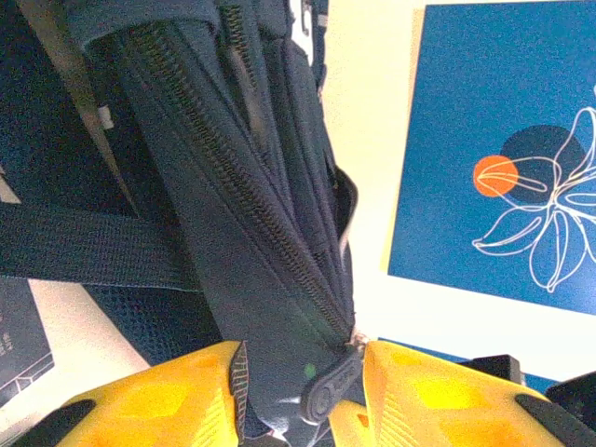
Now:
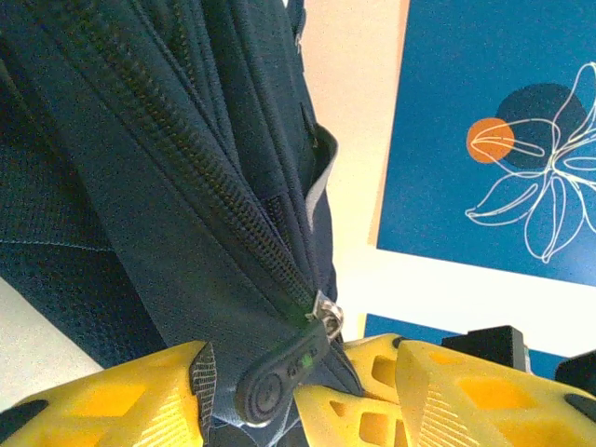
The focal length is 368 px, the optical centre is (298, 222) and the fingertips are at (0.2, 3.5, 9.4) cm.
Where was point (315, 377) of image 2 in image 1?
[348, 393]
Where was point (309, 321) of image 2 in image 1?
[348, 348]
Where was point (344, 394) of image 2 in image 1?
[364, 407]
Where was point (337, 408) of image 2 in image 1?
[363, 420]
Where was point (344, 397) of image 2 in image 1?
[365, 411]
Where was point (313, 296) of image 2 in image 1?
[349, 328]
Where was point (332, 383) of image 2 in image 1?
[360, 399]
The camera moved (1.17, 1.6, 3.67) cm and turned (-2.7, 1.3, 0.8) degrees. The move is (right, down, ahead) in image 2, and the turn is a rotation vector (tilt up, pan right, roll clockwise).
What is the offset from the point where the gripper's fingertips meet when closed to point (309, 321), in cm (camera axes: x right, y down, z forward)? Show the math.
Same point in image 1: (348, 348)
Lens distortion: small
Corrected for the turn = (348, 348) rotated by (2.7, -1.3, -0.8) degrees = (340, 328)
Disparity in x = 340 - 309 = 31 px
Pixels from centre = 340 - 298 = 42 px
Depth = (focal length * move right - pixels from centre * move ahead) / disparity = (368 * 1.17 - 42 * 3.67) / 31 = (430.56 - 154.14) / 31 = 276.42 / 31 = 8.9 cm
Right of the camera = (x - centre x) * depth / focal length = (309 - 298) * 8.9 / 368 = 0.3 cm
Down from the camera = (y - centre y) * depth / focal length = (321 - 222) * 8.9 / 368 = 2.4 cm
Offset = (right, down, depth) - fingertips = (0.3, 2.4, 8.9) - (0.2, 3.5, 9.4) = (0.1, -1.1, -0.5) cm
Between the fingers? maybe
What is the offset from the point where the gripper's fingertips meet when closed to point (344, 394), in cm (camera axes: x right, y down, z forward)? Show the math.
Same point in image 1: (364, 407)
Lens distortion: too large to triangulate
Depth ≈ 13.6 cm
Right of the camera = (x - centre x) * depth / focal length = (344 - 298) * 13.6 / 368 = 1.7 cm
Down from the camera = (y - centre y) * depth / focal length = (394 - 222) * 13.6 / 368 = 6.4 cm
Offset = (right, down, depth) - fingertips = (1.7, 6.4, 13.6) - (0.2, 3.5, 9.4) = (1.5, 2.9, 4.2) cm
Between the fingers? no
